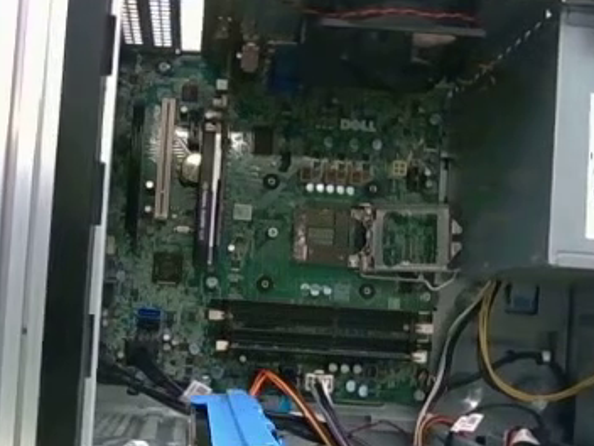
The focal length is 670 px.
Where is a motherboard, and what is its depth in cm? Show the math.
Location: (280, 223)
Opposite edges: (266, 367), (293, 89)
Size in the image = sqrt((293 - 266)**2 + (367 - 89)**2) = 279 px
True size ~ 20.3 cm
Depth = focal length * true size / size in the image = 670 * 20.3 / 279 = 48.7 cm
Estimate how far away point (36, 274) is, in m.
0.504
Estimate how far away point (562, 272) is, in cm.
37.6
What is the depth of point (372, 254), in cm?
48.2
